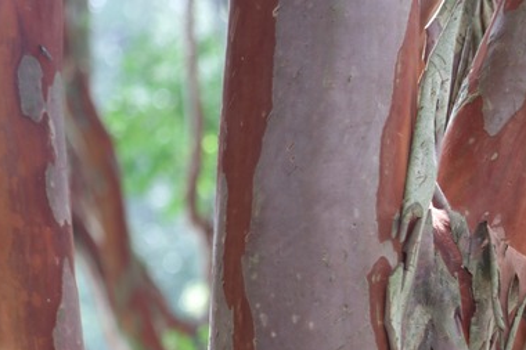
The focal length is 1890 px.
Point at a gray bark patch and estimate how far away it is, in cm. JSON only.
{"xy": [31, 87], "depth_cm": 132.3}
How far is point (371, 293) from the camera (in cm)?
125.6
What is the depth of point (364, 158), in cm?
125.3
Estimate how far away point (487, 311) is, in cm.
132.9
